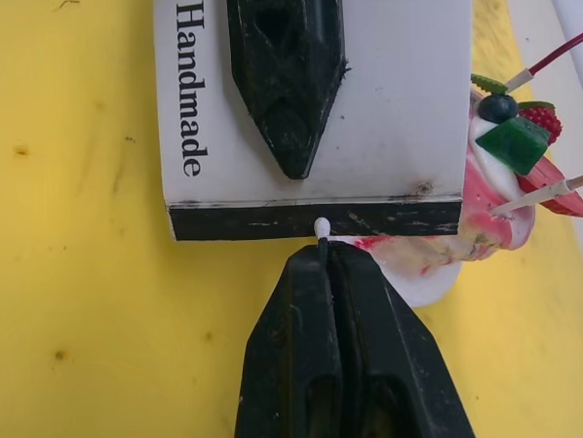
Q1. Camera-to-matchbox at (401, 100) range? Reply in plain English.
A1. Around 3.8 inches.

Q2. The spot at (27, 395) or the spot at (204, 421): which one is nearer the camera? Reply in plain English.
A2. The spot at (27, 395) is the nearer one.

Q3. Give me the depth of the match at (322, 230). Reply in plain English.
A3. It's 4.2 inches away.

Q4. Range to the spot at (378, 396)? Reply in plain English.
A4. Somewhere near 2.4 inches.

